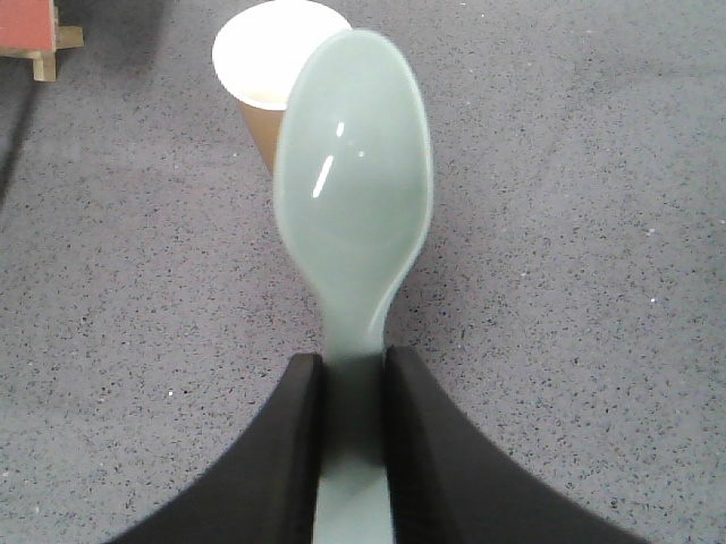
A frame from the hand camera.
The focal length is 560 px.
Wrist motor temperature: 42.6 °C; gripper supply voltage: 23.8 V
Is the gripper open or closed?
Closed, around a handle
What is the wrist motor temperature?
42.6 °C
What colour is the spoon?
Pale green
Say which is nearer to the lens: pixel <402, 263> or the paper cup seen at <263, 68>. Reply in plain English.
Pixel <402, 263>, I think.
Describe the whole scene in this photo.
A pale green spoon points up the middle of the view, with its handle between the dark fingers of a gripper. Behind it, a tan cup with a white top rests on a speckled grey surface. Part of a reddish object with light wooden-looking pieces shows in the top left corner.
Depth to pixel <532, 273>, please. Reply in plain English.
The camera is 0.411 meters from pixel <532, 273>.
